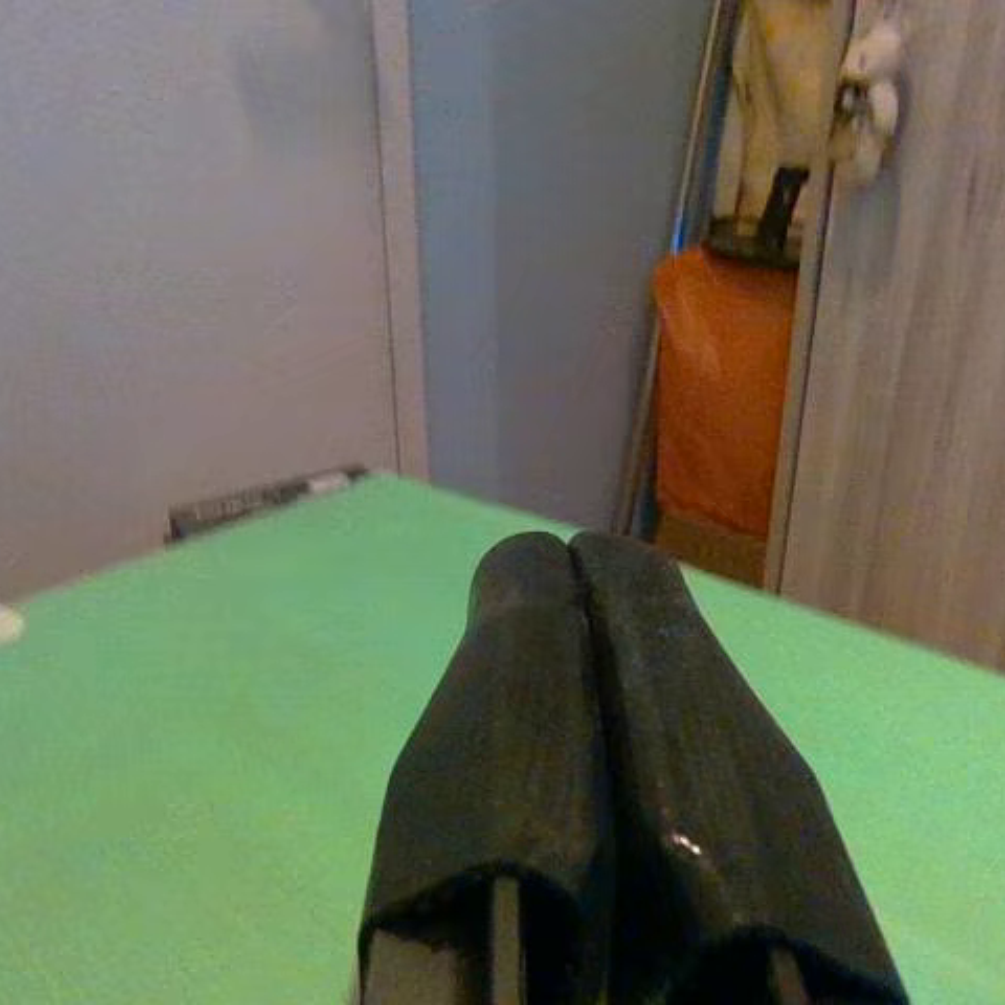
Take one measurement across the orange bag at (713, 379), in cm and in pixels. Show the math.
Actual size ≈ 31.0 cm
Opposite edges: (699, 516), (727, 260)
Size in pixels = √((727 - 699)² + (516 - 260)²) = 258 px
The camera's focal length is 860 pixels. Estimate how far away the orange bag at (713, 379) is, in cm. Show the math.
Depth = focal length × actual size / size in pixels = 860 × 31.0 / 258 = 103.3 cm
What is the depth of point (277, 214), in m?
0.793
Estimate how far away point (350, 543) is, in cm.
47.8
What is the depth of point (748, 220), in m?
1.041
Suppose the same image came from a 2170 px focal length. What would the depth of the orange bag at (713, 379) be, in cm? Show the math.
Depth = focal length × actual size / size in pixels = 2170 × 31.0 / 258 = 260.7 cm
